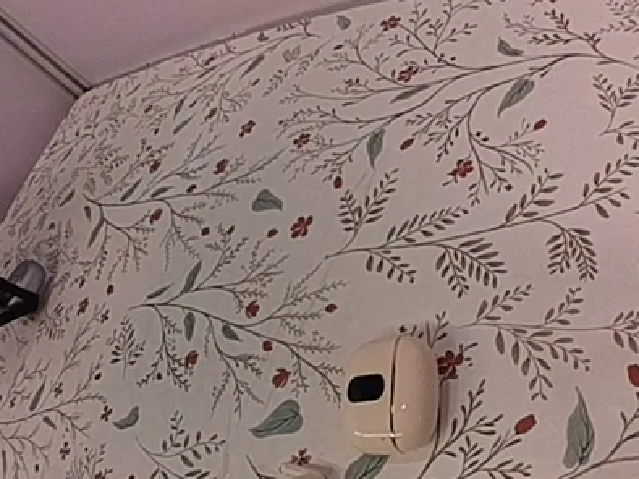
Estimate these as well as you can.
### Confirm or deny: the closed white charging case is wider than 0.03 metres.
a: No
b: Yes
b: Yes

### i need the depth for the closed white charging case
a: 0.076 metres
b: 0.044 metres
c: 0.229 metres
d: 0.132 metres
c: 0.229 metres

